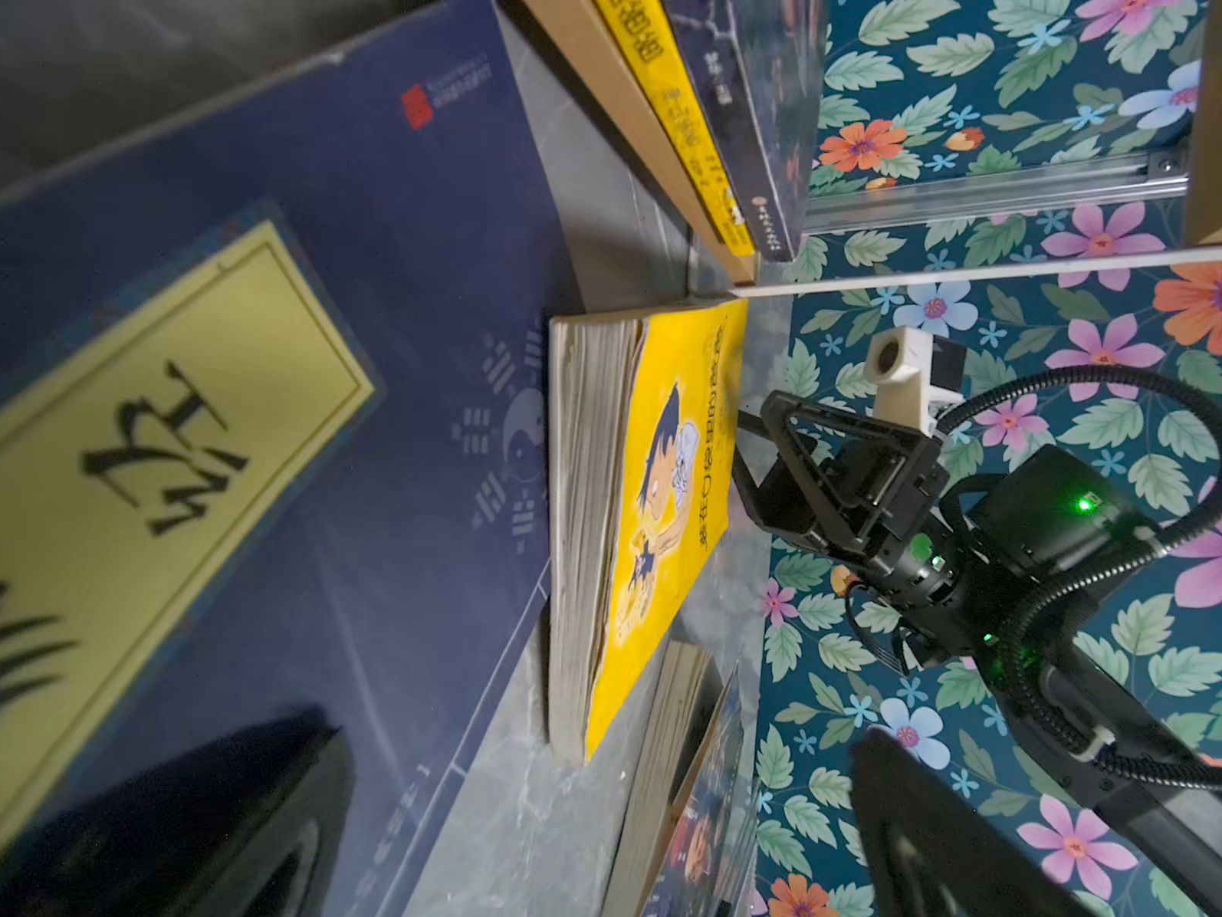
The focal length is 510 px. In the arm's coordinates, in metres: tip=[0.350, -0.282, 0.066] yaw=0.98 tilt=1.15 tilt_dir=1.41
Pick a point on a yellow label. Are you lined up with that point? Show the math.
Yellow label: at (57, 566)
Where the gripper would land if lowered vertically: (424, 709)
Offset right in the picture ≈ -0.058 m
Offset up in the picture ≈ 0.045 m
Picture right, in the arm's axes = (cos(yaw), sin(yaw)) = (cos(0.98), sin(0.98)) = (0.557, 0.830)
Picture up, in the arm's axes = (-sin(yaw), cos(yaw)) = (-0.830, 0.557)
Move = offset right × picture right + offset up × picture up = -0.058 × (0.557, 0.830) + 0.045 × (-0.830, 0.557) = (-0.070, -0.023) m
New position = tip + move = (0.350, -0.282) + (-0.070, -0.023) = (0.280, -0.305) m
Length of the move = √((-0.070)² + (-0.023)²) = 0.074 m
Lined up (within 0.02 m)? 0.074 ≥ 0.02, so no
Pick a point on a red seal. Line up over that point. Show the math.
Red seal: at (416, 104)
Where the gripper would land if lowered vertically: (424, 709)
Offset right in the picture ≈ -0.007 m
Offset up in the picture ≈ 0.112 m
Picture right, in the arm's axes = (cos(yaw), sin(yaw)) = (cos(0.98), sin(0.98)) = (0.557, 0.830)
Picture up, in the arm's axes = (-sin(yaw), cos(yaw)) = (-0.830, 0.557)
Move = offset right × picture right + offset up × picture up = -0.007 × (0.557, 0.830) + 0.112 × (-0.830, 0.557) = (-0.097, 0.057) m
New position = tip + move = (0.350, -0.282) + (-0.097, 0.057) = (0.253, -0.225) m
Length of the move = √((-0.097)² + 0.057²) = 0.113 m
Lined up already (within 0.02 m)? 0.113 ≥ 0.02, so no
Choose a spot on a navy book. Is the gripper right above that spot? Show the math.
Navy book: at (376, 238)
Where the gripper would land if lowered vertically: (424, 709)
Offset right in the picture ≈ -0.016 m
Offset up in the picture ≈ 0.088 m
Picture right, in the arm's axes = (cos(yaw), sin(yaw)) = (cos(0.98), sin(0.98)) = (0.557, 0.830)
Picture up, in the arm's axes = (-sin(yaw), cos(yaw)) = (-0.830, 0.557)
Move = offset right × picture right + offset up × picture up = -0.016 × (0.557, 0.830) + 0.088 × (-0.830, 0.557) = (-0.082, 0.036) m
New position = tip + move = (0.350, -0.282) + (-0.082, 0.036) = (0.268, -0.246) m
Length of the move = √((-0.082)² + 0.036²) = 0.090 m
Lined up (within 0.02 m)? 0.090 ≥ 0.02, so no
